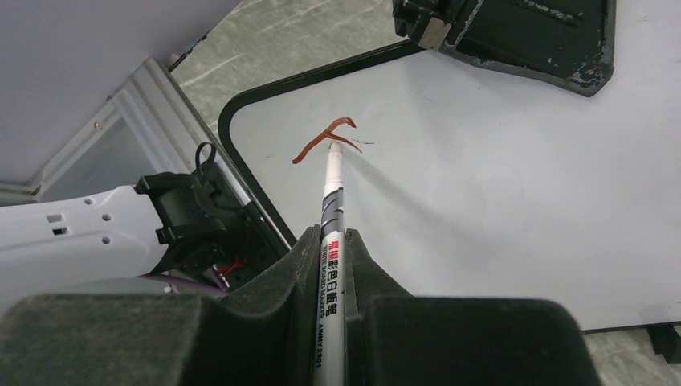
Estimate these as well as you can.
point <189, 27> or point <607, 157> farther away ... Point <189, 27>
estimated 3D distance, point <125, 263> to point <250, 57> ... 31.4cm
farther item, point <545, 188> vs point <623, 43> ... Point <545, 188>
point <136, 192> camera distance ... 29.2cm
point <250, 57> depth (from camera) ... 46.9cm
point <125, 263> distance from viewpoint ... 26.6cm
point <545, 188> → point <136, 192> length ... 30.9cm
